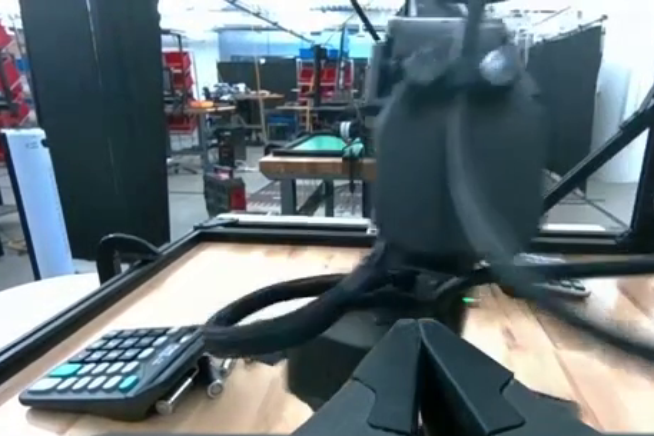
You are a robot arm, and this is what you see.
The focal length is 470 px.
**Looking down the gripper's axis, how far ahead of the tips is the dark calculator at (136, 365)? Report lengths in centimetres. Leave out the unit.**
23

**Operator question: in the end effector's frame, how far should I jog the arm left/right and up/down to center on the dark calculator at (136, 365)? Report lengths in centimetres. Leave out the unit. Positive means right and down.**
(-21, 15)

